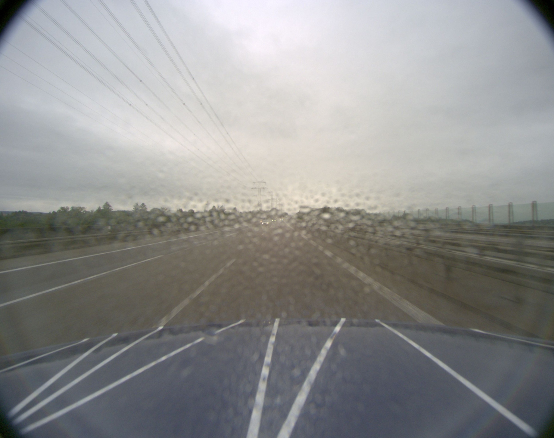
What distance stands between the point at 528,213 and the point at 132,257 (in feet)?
114

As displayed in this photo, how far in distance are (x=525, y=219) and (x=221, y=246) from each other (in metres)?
30.4

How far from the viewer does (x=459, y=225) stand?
27488 millimetres

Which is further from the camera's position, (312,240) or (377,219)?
(377,219)

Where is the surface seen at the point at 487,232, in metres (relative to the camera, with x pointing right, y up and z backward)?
(25.51, -1.36, -23.70)

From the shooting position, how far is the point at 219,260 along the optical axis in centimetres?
834

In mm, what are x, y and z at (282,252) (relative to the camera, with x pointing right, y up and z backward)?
(200, -1561, -9876)

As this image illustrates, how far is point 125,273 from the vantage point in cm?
649

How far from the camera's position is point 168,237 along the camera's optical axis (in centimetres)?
2044

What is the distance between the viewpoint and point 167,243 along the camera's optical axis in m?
15.7

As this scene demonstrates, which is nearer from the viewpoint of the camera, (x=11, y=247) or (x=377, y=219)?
(x=11, y=247)

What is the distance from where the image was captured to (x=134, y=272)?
21.7 ft

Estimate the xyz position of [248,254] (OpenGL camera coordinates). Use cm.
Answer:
(-145, -161, -952)

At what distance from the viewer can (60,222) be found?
78.3 m

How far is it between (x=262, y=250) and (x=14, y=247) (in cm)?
1313

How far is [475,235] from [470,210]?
15.1 feet

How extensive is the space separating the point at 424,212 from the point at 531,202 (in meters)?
14.7

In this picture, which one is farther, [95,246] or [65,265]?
[95,246]

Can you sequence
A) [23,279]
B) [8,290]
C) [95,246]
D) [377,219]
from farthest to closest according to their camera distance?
[377,219] > [95,246] > [23,279] > [8,290]

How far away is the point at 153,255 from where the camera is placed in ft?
32.0

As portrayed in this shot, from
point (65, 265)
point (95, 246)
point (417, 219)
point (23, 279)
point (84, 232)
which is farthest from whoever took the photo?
point (417, 219)

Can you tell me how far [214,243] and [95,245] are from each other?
28.0 ft

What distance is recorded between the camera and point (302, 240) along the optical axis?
14849 millimetres
